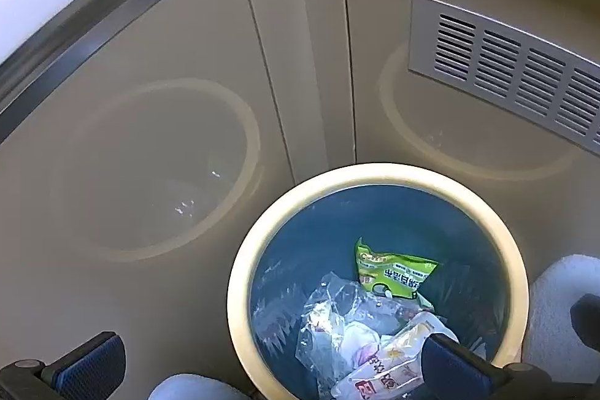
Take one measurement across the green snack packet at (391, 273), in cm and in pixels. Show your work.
Physical size ≈ 8.7 cm
Edges: (356, 263), (421, 282)
Size in the image = sqrt((421 - 356)^2 + (282 - 263)^2) = 68 px
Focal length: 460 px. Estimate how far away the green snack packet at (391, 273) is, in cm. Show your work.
Distance from the camera = focal length * physical size / size in the image = 460 * 8.7 / 68 = 58.9 cm
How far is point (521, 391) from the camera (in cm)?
8.1
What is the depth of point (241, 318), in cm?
42.2
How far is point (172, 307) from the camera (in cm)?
42.1
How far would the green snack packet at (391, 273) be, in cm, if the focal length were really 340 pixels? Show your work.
Distance from the camera = focal length * physical size / size in the image = 340 * 8.7 / 68 = 43.5 cm
